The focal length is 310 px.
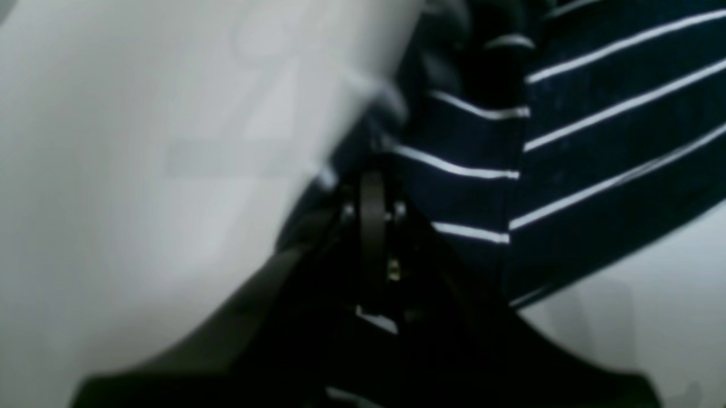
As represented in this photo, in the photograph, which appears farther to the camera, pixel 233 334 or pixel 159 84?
pixel 159 84

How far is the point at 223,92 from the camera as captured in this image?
0.16m

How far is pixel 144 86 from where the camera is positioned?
156 millimetres

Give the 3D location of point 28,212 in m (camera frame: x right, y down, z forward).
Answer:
(-0.173, 0.003, 0.153)

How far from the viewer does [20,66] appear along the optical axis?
6.03 inches

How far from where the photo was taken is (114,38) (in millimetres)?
156

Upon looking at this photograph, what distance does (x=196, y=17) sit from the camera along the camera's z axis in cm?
15.7

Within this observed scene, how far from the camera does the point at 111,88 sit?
0.15 metres

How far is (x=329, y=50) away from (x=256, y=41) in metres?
0.04

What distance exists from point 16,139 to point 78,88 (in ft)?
0.13

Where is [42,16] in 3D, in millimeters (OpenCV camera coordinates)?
(-172, -100, 157)

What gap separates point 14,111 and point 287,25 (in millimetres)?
145

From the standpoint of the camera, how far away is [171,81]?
6.14 inches

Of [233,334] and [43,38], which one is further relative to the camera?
[43,38]

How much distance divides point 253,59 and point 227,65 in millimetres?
13

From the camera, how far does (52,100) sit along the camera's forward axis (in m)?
0.15

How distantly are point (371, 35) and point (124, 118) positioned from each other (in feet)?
0.43

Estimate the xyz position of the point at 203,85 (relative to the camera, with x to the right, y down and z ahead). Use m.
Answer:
(-0.084, -0.062, 0.156)

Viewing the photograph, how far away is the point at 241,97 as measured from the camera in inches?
6.14

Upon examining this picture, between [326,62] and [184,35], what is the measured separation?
74 millimetres

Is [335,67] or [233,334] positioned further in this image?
[335,67]
